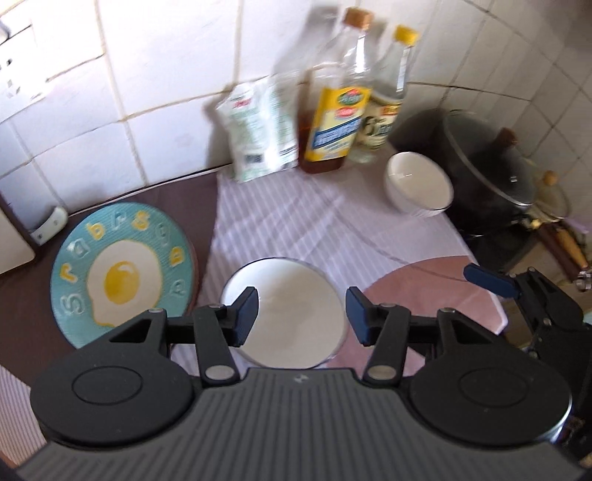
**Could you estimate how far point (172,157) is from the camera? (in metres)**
0.363m

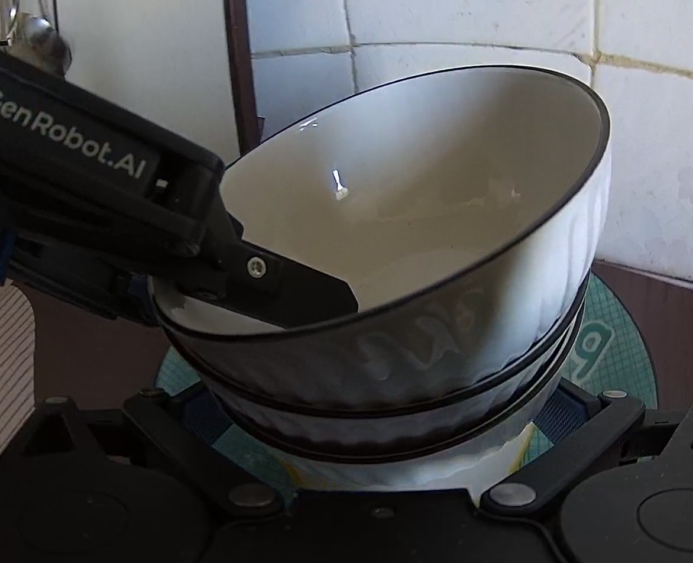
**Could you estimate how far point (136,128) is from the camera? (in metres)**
0.083m

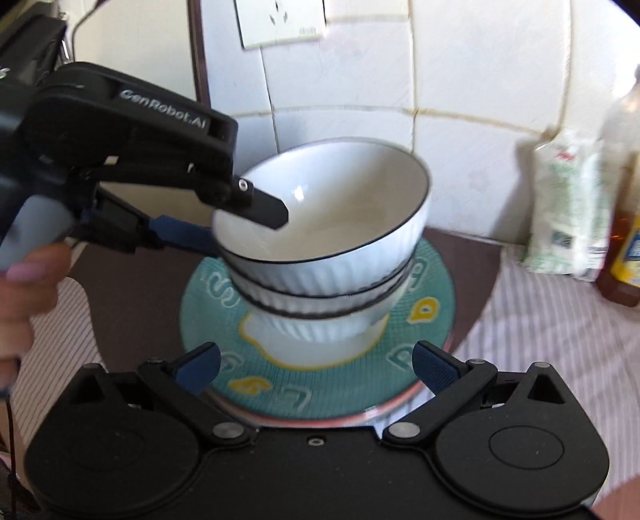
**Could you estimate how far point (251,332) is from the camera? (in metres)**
0.221m

